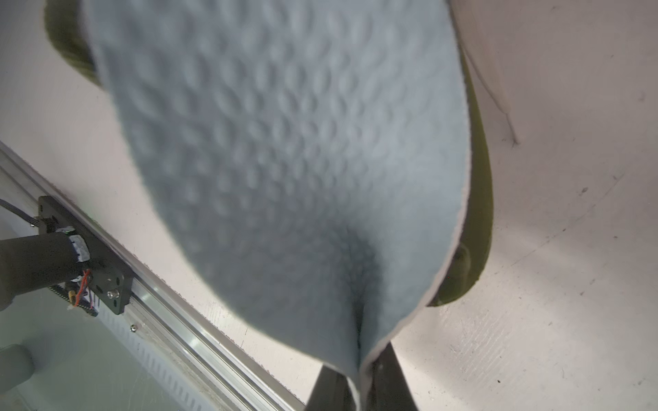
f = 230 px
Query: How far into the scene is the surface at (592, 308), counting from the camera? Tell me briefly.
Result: 129 millimetres or so.
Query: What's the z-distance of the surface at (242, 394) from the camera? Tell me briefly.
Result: Around 243 millimetres.
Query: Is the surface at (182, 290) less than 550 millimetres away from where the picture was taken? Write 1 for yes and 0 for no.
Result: 1
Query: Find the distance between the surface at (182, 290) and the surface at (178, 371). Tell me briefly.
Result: Straight line: 101 millimetres.
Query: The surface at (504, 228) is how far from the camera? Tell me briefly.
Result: I'd say 139 millimetres.
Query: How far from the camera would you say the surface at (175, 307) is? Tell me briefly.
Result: It's roughly 266 millimetres from the lens.
